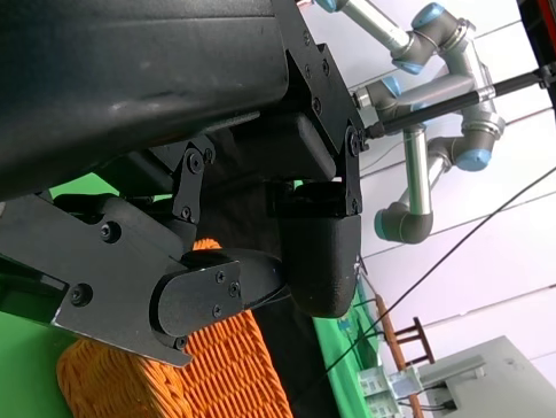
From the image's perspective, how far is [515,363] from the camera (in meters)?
1.311

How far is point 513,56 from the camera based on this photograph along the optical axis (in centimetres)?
177.6

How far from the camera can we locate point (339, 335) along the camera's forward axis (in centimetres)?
86.2

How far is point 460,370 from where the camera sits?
1347 mm

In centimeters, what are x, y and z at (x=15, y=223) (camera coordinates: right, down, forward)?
(-4.2, 0.2, 7.3)

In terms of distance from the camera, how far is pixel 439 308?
1967 mm

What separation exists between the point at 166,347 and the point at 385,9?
193.0 cm

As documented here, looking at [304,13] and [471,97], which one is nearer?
[471,97]

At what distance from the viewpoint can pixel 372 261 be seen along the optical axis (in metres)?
2.058

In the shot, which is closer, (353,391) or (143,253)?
(143,253)

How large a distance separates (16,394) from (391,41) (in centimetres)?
150.9

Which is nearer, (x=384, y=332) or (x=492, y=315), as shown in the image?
(x=384, y=332)

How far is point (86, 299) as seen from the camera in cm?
8.7

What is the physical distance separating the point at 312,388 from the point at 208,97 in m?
0.862

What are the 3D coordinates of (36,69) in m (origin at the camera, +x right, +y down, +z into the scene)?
(-0.027, -0.016, 0.052)

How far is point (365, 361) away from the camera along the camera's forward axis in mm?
1000

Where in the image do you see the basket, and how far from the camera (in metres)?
(188, 416), 0.239 metres

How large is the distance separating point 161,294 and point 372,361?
3.254 ft
